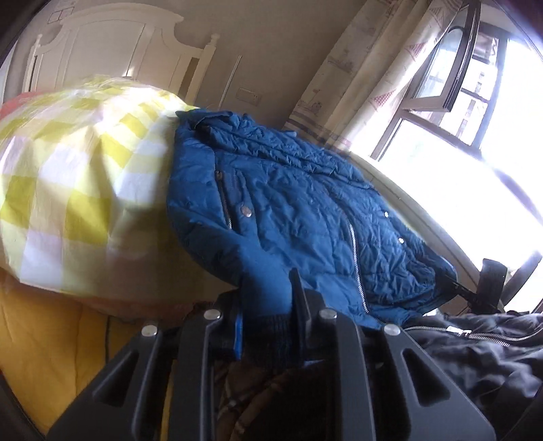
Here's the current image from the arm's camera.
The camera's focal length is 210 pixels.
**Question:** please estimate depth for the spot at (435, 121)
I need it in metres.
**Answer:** About 0.822 m from the camera.

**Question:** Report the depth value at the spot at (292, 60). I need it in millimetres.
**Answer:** About 1129 mm from the camera.

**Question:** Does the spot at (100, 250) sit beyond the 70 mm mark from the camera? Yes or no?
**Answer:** yes

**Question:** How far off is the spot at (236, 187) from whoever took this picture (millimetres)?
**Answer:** Roughly 210 mm.

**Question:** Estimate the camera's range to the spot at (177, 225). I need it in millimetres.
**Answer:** 132 mm, roughly.

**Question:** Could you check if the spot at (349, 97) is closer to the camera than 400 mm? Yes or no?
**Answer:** no

